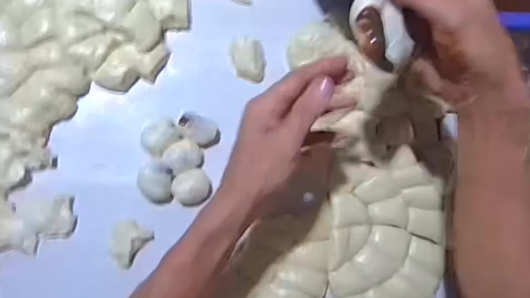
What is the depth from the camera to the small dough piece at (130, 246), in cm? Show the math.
Opposite edges: (150, 229), (118, 266)
Actual size across the line of sight ≈ 5.1 cm
Apparent size = √((150 − 118)² + (266 − 229)²) = 49 px
Focal length ≈ 450 px
Depth = focal length × actual size / apparent size = 450 × 5.1 / 49 = 46.8 cm
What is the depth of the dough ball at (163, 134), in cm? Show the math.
Opposite edges: (142, 148), (173, 121)
Actual size across the line of sight ≈ 4.4 cm
Apparent size = √((173 − 142)² + (148 − 121)²) = 41 px
Depth = focal length × actual size / apparent size = 450 × 4.4 / 41 = 48.3 cm
